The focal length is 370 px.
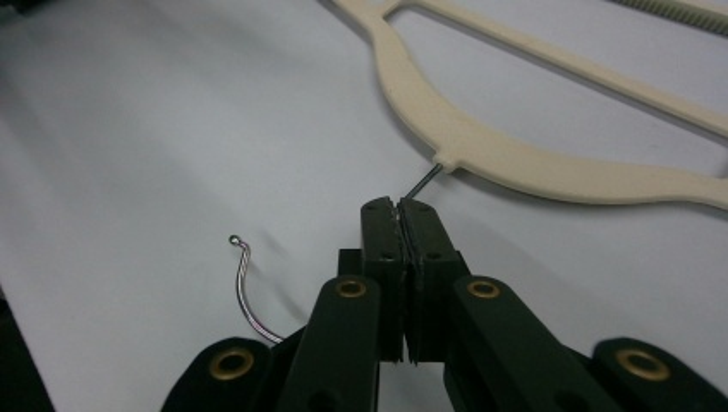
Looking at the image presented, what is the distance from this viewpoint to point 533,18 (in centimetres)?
16.4

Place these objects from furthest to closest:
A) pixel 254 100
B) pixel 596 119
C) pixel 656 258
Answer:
1. pixel 254 100
2. pixel 596 119
3. pixel 656 258

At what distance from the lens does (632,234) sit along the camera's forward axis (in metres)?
0.11

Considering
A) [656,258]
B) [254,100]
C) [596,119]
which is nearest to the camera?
[656,258]

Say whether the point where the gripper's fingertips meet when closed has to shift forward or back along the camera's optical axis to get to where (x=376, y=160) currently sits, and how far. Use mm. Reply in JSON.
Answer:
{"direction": "forward", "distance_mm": 26}

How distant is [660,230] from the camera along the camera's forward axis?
11.3 cm

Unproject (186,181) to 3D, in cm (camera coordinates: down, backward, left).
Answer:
(-1.0, -14.5, 6.9)

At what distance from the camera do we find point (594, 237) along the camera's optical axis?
4.51 inches

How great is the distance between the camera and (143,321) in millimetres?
120

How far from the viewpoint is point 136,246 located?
0.438ft

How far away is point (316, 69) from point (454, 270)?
123mm

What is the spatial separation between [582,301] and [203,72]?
17.7 centimetres

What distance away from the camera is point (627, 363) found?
55 millimetres

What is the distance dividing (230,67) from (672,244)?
182 millimetres

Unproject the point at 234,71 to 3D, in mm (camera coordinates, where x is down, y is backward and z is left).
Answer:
(-63, -171, 59)

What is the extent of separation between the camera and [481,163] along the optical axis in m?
0.13

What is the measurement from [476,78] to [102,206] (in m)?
0.16

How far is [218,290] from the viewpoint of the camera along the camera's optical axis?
122mm

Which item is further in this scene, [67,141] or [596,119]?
[67,141]

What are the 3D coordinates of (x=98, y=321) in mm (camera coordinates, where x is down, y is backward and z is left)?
(38, -122, 87)

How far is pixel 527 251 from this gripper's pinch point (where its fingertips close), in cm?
4.3

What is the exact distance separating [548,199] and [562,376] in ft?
0.27

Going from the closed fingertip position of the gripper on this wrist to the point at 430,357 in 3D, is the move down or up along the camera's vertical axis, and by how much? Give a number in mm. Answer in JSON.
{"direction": "down", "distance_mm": 23}

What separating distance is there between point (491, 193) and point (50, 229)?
165mm

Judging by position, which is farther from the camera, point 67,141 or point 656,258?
point 67,141

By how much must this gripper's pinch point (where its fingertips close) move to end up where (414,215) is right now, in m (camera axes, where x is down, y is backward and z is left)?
(-0.006, 0.023, -0.003)

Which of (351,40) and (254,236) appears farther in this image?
(351,40)
